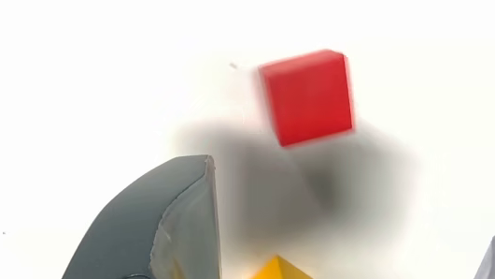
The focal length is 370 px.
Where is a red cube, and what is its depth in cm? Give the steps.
Pixel: (306, 86)
Opposite edges: (268, 107), (347, 87)
Apparent span = sqrt((347 - 268)^2 + (107 - 87)^2) = 81 px
Physical span ≈ 3.9 cm
Distance from the camera = focal length * physical span / apparent span = 370 * 3.9 / 81 = 17.8 cm
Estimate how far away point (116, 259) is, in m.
0.082
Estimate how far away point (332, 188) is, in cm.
24.7
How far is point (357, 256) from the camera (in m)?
0.269
